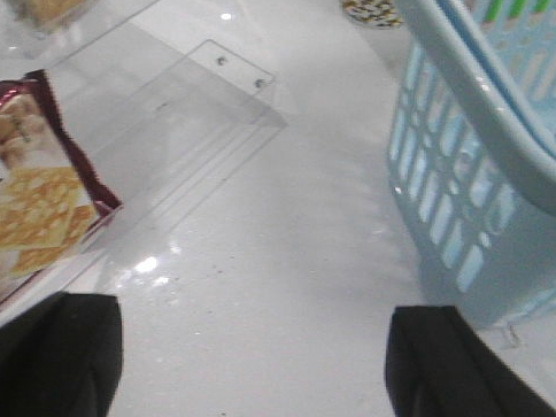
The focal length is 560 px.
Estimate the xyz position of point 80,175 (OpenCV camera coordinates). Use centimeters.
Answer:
(-13.1, -2.2, 37.2)

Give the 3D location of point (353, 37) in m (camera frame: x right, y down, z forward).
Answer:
(0.074, -0.168, 0.557)

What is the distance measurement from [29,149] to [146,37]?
0.254m

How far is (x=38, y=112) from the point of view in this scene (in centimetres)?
32.9

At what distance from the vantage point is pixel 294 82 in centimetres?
51.8

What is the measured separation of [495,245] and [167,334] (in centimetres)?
21.2

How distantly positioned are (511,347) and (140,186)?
0.291 metres

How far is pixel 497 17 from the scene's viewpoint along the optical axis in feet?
1.287

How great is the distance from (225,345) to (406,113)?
196mm

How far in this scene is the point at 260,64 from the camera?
0.530m

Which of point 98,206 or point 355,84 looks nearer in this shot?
point 98,206

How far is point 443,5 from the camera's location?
281mm

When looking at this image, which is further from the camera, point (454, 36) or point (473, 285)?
point (473, 285)

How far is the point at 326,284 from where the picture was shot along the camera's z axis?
40.0cm

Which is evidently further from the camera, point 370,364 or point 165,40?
point 165,40

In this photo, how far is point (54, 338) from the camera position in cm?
9.4

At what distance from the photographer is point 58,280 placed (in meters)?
0.385

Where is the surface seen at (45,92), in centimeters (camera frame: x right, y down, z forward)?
(-13.9, -6.9, 33.4)

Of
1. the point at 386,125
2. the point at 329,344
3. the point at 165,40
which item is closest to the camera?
the point at 329,344

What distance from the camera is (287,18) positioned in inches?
22.44

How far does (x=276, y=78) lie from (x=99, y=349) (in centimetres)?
44.9

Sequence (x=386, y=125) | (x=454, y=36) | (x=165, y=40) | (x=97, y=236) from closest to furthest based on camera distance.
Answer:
(x=454, y=36) → (x=97, y=236) → (x=386, y=125) → (x=165, y=40)

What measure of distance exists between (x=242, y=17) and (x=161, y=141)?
7.09 inches
